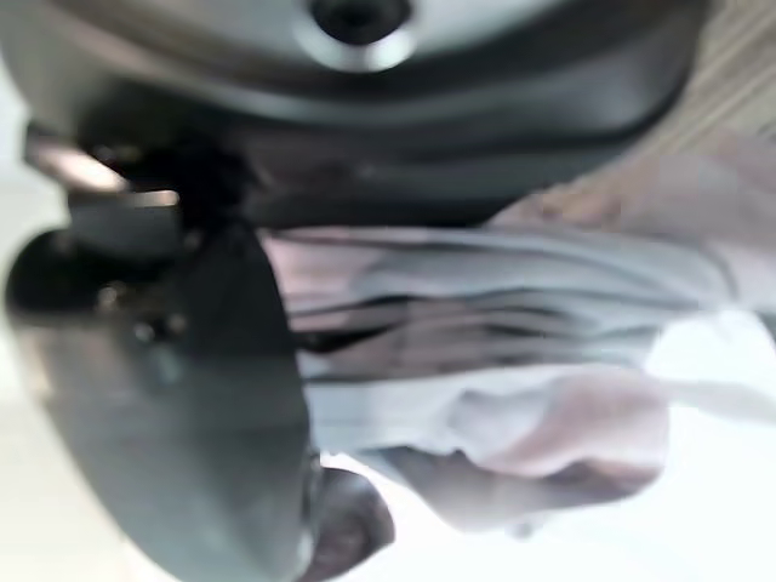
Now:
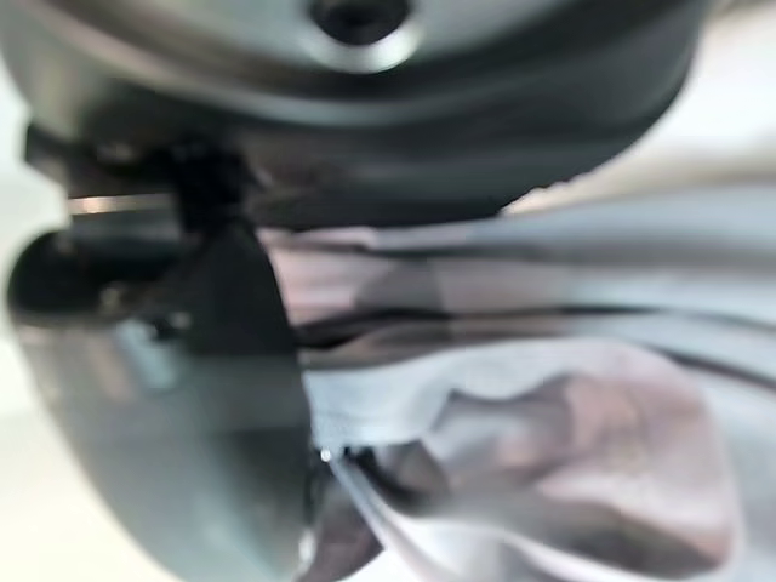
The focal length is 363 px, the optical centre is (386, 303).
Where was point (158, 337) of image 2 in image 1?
on the gripper
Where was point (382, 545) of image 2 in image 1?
out of view
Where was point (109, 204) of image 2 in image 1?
moved
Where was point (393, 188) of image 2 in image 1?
on the gripper
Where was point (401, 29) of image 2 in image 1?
moved
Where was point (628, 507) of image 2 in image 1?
out of view
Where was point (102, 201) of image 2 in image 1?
moved
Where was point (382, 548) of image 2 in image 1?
out of view
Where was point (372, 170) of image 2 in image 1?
on the gripper
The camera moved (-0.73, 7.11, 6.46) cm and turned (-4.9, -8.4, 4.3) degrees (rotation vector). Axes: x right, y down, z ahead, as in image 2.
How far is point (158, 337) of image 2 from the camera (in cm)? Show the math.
In image 1: it moves with the camera, so can't triangulate
Depth by eye ~ 5.2 cm
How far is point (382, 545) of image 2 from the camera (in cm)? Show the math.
In image 1: out of view, so can't triangulate
Depth by eye ~ 11.3 cm
